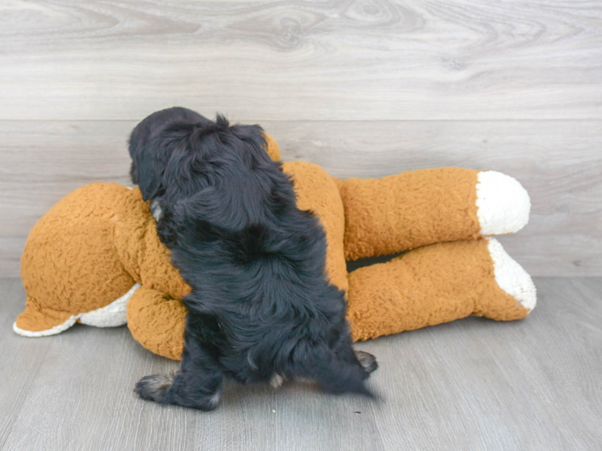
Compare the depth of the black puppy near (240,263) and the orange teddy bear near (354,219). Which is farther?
The orange teddy bear
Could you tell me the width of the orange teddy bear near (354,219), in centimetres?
About 25.0 cm
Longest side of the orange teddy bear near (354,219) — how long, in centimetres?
About 58.7 cm
